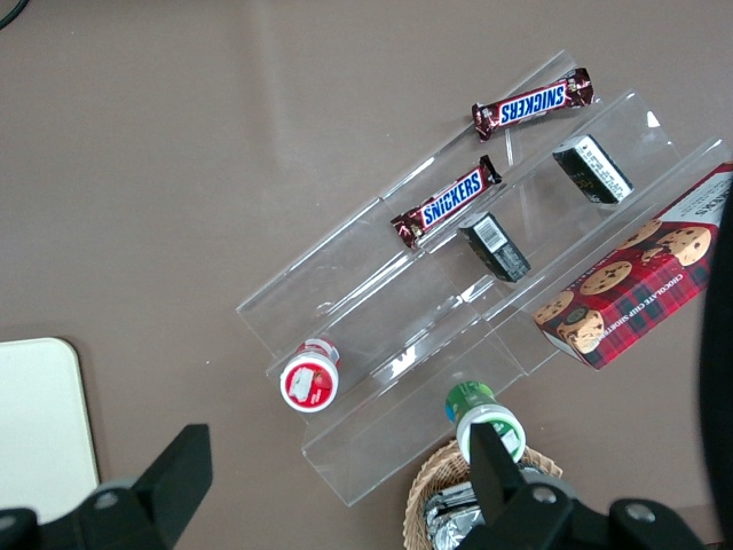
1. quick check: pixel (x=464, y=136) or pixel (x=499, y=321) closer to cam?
Pixel (x=499, y=321)
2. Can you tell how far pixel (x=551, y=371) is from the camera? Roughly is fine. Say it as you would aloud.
Five hundred ninety-eight millimetres
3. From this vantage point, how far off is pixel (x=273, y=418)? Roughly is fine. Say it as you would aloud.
Five hundred ninety-nine millimetres
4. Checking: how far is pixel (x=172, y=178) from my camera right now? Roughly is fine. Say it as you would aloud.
Five hundred sixty-six millimetres
